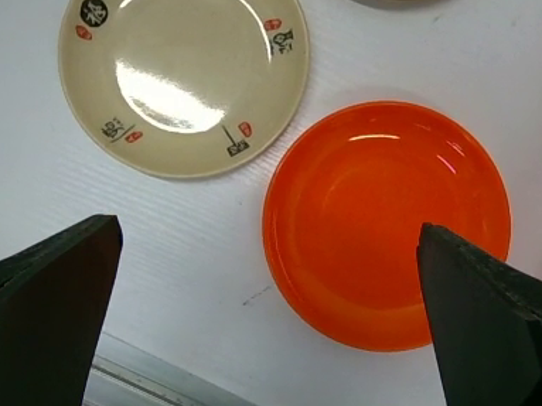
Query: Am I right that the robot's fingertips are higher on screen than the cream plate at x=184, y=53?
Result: no
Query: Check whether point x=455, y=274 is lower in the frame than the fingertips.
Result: yes
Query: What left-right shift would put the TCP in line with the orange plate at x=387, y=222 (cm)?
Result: 6.7 to the right
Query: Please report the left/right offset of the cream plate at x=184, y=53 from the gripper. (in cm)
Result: 6.0 to the left
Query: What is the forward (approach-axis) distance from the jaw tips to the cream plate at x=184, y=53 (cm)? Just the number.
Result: 19.4
